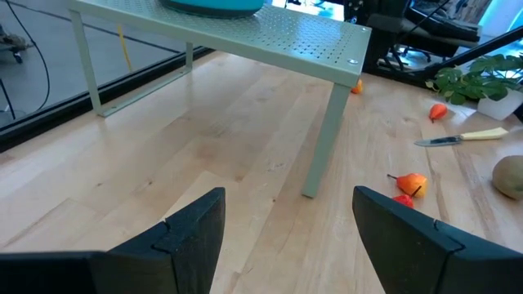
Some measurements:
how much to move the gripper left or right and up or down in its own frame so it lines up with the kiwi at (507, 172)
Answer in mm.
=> 315 to the right and 93 down
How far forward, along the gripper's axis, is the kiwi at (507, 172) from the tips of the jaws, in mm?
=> 223
